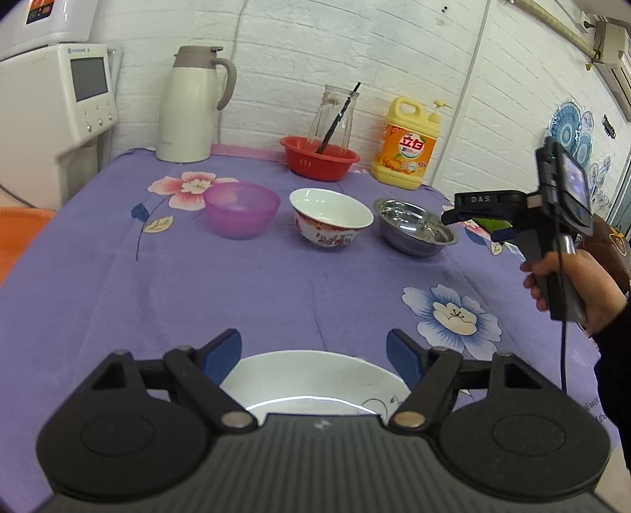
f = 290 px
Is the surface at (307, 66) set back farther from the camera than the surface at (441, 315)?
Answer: Yes.
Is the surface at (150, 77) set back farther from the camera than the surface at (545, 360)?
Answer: Yes.
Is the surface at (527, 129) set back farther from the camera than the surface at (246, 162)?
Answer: Yes.
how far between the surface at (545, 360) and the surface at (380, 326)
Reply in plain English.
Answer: Straight line: 24.9 centimetres.
